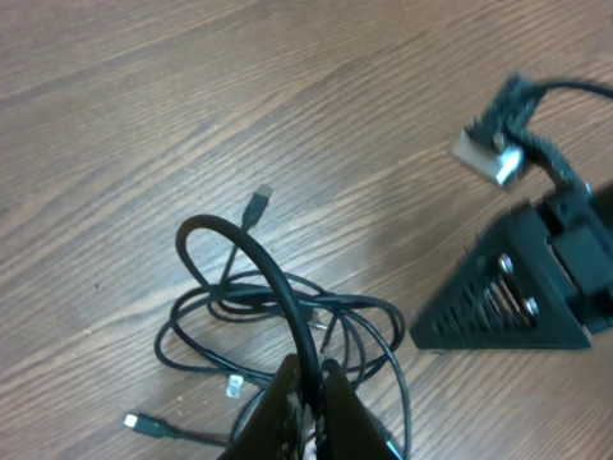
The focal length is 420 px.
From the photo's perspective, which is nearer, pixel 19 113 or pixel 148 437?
pixel 148 437

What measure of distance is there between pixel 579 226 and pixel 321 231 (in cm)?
23.3

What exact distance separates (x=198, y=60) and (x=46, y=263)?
8.95 inches

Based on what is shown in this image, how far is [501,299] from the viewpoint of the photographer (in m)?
0.19

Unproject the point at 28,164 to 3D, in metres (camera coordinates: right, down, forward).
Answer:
(-0.231, -0.055, 0.349)

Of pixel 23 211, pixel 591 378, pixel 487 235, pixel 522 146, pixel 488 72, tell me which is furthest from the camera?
pixel 488 72

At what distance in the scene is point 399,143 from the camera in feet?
1.38

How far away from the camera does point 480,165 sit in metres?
0.23

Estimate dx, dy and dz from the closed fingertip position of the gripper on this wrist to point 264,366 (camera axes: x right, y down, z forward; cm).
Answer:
(-3.6, 7.9, 24.9)

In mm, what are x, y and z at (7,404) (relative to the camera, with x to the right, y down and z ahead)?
(-217, 127, 304)

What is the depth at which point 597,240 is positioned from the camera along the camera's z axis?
171 mm

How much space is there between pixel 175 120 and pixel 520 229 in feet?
1.02

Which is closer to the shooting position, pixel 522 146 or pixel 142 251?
pixel 522 146

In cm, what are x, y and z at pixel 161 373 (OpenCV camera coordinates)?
(-11.4, 11.3, 32.9)

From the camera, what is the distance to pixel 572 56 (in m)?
0.50

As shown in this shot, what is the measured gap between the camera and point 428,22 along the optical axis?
47.0 cm

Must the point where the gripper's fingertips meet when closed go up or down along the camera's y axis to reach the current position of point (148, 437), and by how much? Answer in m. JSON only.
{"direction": "down", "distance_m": 0.124}

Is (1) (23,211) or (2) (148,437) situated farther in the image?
(1) (23,211)

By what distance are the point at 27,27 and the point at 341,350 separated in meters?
0.40

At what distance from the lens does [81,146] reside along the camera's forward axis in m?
0.36

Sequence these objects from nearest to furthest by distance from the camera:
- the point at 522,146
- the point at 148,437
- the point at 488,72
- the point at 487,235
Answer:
the point at 487,235
the point at 522,146
the point at 148,437
the point at 488,72

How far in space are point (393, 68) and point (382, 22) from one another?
59 mm

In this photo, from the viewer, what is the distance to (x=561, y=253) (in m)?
0.18

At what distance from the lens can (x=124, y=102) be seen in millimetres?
378

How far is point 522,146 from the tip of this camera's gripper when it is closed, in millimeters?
185

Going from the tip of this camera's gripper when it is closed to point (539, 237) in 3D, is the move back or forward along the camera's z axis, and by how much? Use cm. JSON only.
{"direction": "forward", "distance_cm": 8.5}

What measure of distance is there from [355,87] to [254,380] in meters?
0.30
